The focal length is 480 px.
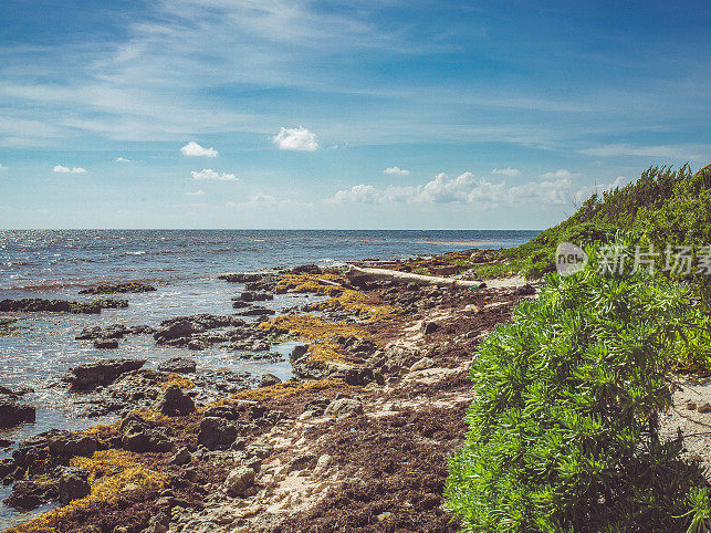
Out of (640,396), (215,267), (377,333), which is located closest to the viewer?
(640,396)

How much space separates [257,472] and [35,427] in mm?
5440

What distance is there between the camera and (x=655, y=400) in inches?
97.7

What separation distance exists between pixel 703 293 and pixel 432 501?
588 centimetres

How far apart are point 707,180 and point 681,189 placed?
10212mm

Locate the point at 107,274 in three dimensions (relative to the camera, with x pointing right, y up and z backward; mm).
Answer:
(-20238, -677, -39324)

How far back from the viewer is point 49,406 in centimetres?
1046

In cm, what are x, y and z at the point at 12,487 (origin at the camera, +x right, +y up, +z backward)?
(-493, -318, -698)

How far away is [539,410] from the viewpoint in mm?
2716

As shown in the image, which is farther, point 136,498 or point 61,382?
point 61,382

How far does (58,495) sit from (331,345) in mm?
8063

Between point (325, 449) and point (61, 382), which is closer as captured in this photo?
point (325, 449)

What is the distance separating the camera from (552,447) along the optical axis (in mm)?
2506

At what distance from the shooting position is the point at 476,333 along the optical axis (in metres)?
11.8

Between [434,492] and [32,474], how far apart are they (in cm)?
615

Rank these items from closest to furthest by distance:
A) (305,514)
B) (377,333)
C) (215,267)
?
(305,514), (377,333), (215,267)

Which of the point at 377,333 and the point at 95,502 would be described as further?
the point at 377,333

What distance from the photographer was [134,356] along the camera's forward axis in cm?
1456

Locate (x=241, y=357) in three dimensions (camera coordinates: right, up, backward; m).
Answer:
(-3.30, -2.64, -13.95)

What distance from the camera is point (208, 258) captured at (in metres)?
58.0

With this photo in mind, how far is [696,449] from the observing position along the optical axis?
16.3ft

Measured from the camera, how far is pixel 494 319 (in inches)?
521

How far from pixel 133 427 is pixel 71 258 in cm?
5632
